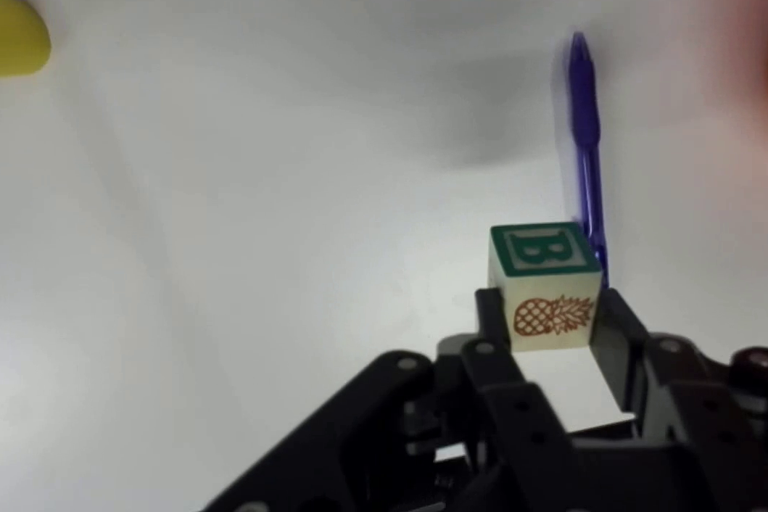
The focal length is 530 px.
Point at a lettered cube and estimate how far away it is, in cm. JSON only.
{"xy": [545, 270], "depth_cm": 15.6}
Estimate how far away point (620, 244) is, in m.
0.26
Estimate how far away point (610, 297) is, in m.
0.16
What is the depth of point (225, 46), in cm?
21.6
